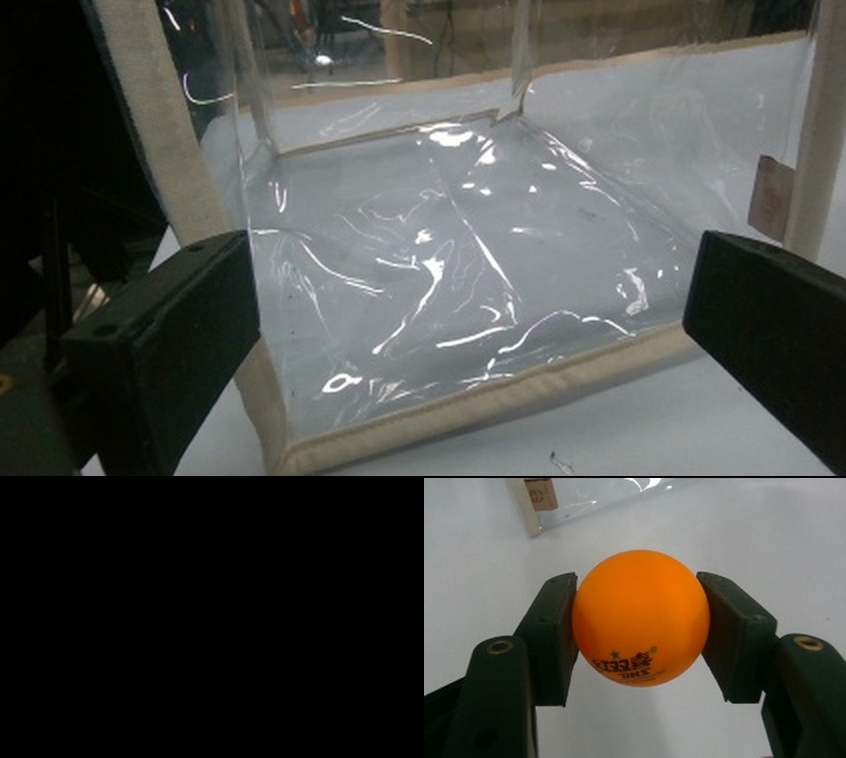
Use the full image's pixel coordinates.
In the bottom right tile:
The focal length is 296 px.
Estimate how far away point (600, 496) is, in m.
0.241
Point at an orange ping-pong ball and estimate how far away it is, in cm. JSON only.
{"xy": [641, 618], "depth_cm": 8.2}
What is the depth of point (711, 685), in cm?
20.9
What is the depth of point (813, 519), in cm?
22.3
